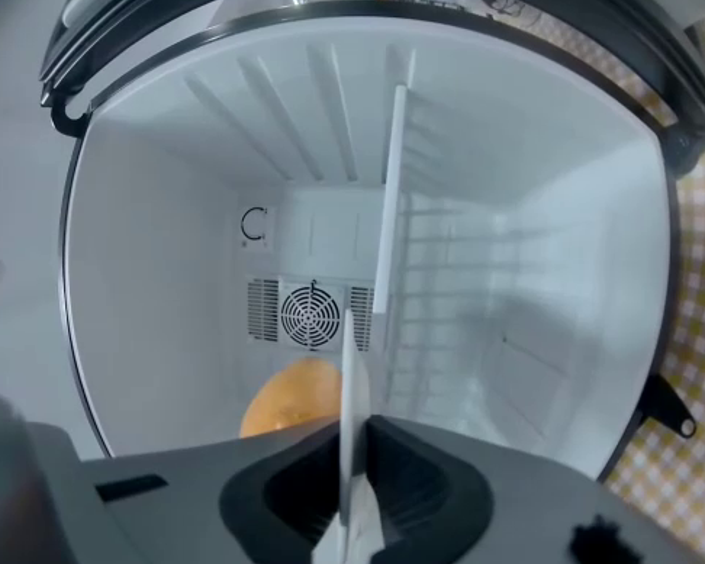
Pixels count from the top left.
From the camera, how far is the fan vent at x=309, y=312 (cm)? A rough figure will do.
29 cm.
From the camera, how far is the spot at x=489, y=412 (cm)? A rough figure will do.
23 cm.
From the camera, how far is the spot at x=322, y=197 (cm)? A rough figure will do.
28 cm.
From the camera, how far is the spot at x=506, y=122 (cm)? A rough figure will do.
11 cm.
From the camera, how far is the spot at x=363, y=295 (cm)? A rough figure will do.
28 cm.
